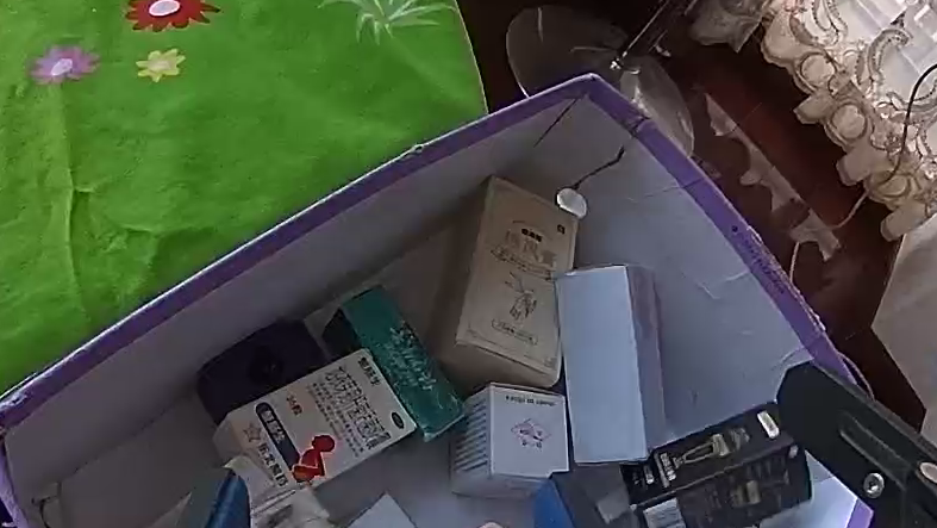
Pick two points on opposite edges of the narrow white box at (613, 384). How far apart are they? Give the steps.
True size ≈ 8.5 cm
Edge pixels: (604, 267), (619, 461)
Apparent size = √((619 - 604)² + (461 - 267)²) = 195 px
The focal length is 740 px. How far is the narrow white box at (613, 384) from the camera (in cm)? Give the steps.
Distance = focal length × true size / apparent size = 740 × 8.5 / 195 = 32.3 cm
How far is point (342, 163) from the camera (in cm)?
25.6
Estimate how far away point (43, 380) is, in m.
0.178
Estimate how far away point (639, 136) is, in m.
0.329
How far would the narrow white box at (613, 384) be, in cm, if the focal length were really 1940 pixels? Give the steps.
Distance = focal length × true size / apparent size = 1940 × 8.5 / 195 = 84.6 cm
